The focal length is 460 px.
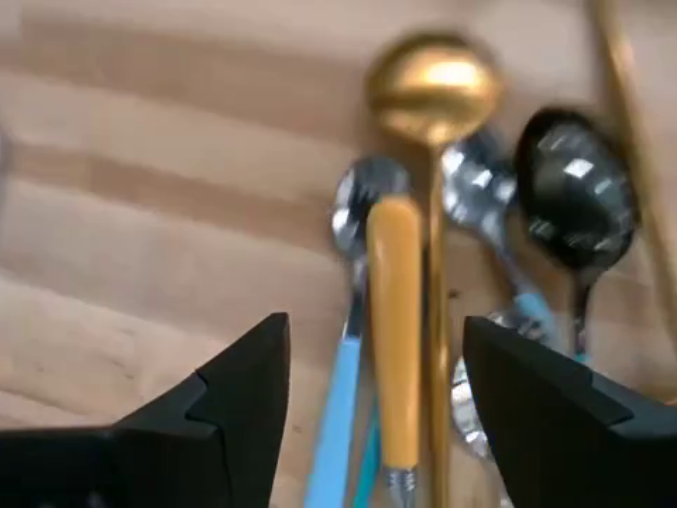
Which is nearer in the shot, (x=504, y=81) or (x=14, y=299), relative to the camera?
(x=504, y=81)

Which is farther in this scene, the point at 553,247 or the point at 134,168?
the point at 134,168

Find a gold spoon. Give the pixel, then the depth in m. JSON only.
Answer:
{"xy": [433, 85], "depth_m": 0.168}

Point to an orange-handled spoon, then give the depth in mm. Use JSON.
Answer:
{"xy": [389, 282], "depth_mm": 166}

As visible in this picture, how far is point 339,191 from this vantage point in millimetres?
179

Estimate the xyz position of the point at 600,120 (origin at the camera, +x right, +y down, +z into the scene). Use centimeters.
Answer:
(9.8, -5.0, 16.7)

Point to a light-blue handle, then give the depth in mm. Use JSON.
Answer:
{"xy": [340, 409], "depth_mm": 175}

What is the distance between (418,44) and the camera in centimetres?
17.5

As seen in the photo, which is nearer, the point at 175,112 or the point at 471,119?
the point at 471,119

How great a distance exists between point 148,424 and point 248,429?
0.016m

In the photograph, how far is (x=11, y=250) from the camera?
20.0 centimetres

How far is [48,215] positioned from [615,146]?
23.2 cm

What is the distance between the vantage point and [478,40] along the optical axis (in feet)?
0.573

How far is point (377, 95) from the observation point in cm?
17.4

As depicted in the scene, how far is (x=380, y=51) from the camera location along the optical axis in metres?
0.181

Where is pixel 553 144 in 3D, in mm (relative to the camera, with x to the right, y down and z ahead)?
(79, -40, 164)

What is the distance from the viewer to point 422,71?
0.555 ft

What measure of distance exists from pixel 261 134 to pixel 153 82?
53mm

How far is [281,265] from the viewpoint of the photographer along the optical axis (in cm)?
18.5

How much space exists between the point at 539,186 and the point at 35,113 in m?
0.212
